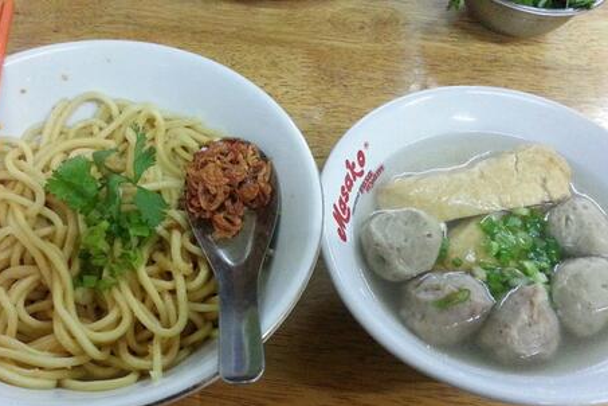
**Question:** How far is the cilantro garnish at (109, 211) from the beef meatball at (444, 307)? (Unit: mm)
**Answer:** About 172 millimetres.

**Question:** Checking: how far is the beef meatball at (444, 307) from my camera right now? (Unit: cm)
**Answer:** About 39.8 centimetres.

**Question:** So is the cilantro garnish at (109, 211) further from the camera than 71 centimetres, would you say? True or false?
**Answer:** False.

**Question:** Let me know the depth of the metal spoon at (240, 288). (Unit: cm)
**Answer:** About 37.0 centimetres.

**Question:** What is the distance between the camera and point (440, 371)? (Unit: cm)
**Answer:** About 35.2 centimetres.

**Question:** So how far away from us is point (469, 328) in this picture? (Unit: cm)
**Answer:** About 40.2 centimetres.

